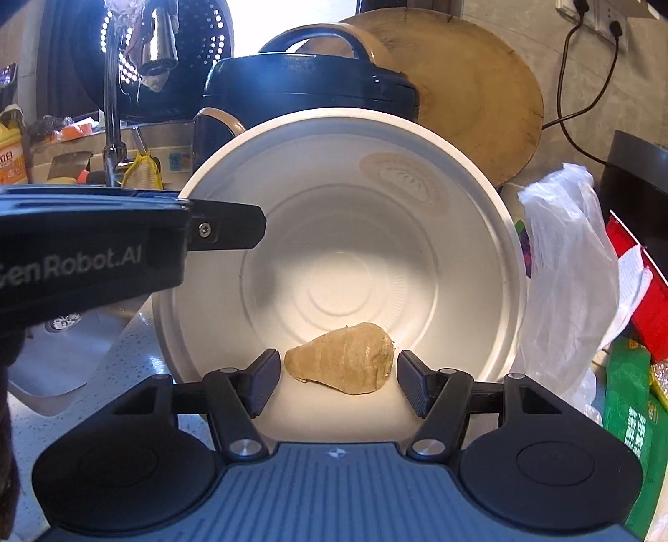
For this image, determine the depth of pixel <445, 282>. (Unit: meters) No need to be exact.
0.13
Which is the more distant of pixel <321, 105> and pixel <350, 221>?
pixel <321, 105>
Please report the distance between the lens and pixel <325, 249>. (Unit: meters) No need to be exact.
0.14
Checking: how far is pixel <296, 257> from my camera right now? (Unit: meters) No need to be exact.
0.14
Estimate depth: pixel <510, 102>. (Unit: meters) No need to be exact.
0.33
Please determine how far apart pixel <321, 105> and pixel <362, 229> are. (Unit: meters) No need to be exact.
0.11
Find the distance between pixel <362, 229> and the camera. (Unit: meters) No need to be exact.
0.14
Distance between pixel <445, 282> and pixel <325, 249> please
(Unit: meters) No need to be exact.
0.06
